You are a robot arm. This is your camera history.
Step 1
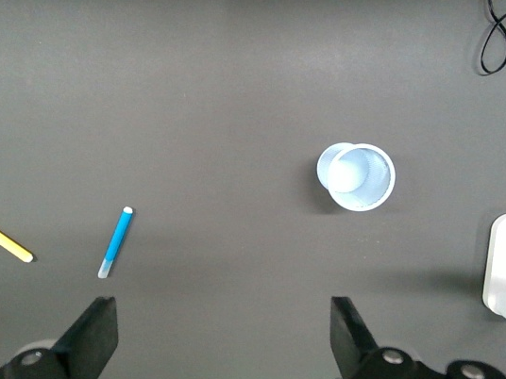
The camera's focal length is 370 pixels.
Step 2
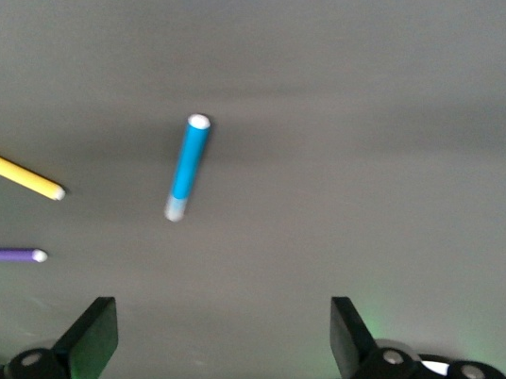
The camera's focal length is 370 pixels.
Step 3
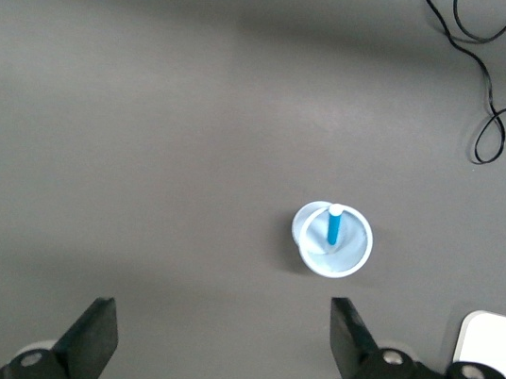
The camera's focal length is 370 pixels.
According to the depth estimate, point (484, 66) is 53.1 cm from the camera.
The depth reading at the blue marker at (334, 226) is 46.4 cm.
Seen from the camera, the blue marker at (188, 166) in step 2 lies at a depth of 33.2 cm.
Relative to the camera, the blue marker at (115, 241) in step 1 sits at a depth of 60.1 cm.
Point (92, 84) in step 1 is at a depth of 55.9 cm.
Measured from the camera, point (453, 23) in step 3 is 52.7 cm away.
